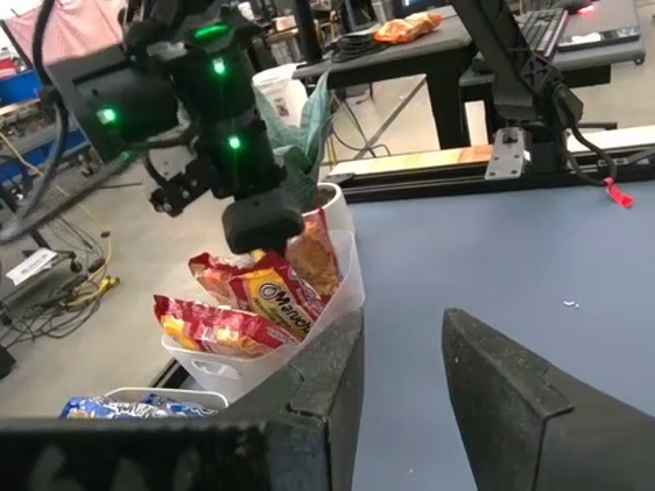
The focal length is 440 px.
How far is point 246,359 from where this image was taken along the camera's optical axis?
36.5 centimetres

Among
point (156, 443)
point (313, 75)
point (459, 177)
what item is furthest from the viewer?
point (313, 75)

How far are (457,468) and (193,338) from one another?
23.0 centimetres

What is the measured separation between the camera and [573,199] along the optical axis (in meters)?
0.549

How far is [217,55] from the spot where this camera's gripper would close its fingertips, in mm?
279

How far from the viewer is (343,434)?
7.1 cm

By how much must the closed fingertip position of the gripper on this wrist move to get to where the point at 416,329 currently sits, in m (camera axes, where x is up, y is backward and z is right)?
(-0.066, -0.339, 0.073)

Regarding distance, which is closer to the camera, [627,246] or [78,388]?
[627,246]

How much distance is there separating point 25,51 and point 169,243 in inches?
135.42

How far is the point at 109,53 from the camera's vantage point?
308 millimetres

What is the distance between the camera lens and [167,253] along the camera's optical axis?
2911mm

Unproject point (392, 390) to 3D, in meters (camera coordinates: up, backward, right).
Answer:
(-0.131, -0.394, 0.059)

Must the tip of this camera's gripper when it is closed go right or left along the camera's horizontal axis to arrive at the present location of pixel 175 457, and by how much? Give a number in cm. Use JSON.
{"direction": "left", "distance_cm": 3.2}

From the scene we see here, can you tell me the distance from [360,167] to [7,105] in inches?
168.90

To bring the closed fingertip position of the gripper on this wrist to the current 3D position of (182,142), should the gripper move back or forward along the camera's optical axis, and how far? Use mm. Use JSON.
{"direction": "forward", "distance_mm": 238}

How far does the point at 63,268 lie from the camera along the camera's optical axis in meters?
3.143

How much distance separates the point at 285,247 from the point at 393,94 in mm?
3983

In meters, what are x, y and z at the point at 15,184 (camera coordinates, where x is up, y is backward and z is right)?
(0.413, -3.168, -2.111)

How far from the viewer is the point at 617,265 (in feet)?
1.408

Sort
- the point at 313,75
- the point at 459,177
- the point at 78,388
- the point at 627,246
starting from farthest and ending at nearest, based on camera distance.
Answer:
the point at 78,388, the point at 313,75, the point at 459,177, the point at 627,246

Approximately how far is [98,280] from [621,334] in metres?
2.991

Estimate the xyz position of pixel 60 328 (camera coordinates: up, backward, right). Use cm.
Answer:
(-44.7, -249.4, -143.5)

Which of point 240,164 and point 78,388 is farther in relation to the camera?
point 78,388

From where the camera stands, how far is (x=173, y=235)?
10.251 feet

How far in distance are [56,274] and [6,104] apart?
186.7 cm

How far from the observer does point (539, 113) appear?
20.82 inches

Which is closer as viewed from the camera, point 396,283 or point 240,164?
point 240,164
